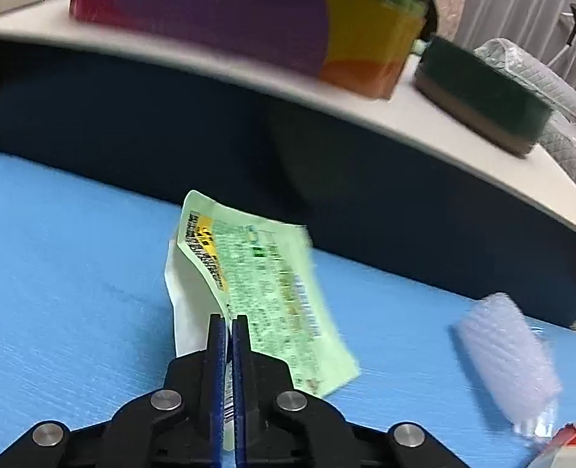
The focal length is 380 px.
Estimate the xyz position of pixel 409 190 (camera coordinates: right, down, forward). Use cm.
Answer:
(7.8, -2.7, 23.1)

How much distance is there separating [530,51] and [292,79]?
233.4cm

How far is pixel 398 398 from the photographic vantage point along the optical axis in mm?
196

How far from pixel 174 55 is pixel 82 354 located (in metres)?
0.169

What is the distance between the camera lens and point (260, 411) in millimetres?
81

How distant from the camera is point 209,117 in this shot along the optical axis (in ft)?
0.690

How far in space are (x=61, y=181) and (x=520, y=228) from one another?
1.083 ft

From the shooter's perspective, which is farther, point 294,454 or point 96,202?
point 96,202

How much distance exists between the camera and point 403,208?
9.46 inches

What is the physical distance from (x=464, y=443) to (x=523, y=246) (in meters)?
0.151

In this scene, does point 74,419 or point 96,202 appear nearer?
point 74,419

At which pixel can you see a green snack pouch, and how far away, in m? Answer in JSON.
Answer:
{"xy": [267, 286], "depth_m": 0.165}

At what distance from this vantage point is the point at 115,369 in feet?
0.501

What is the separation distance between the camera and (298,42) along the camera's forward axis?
21.2 centimetres

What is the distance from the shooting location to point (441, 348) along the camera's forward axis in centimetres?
23.4

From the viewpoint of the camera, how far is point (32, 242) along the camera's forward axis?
0.182m

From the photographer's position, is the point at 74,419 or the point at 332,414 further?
the point at 74,419

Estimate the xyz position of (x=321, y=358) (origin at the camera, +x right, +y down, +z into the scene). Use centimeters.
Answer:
(1.8, 6.2, 18.1)
